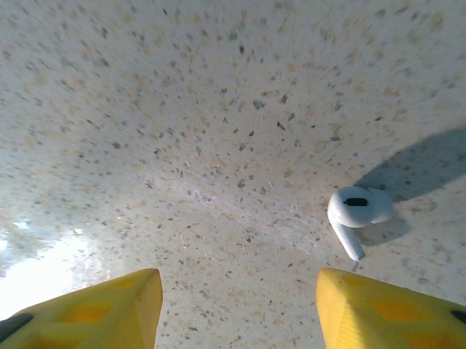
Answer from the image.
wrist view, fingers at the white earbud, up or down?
The answer is up.
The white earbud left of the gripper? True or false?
false
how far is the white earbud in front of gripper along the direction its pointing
It's 0.018 m.
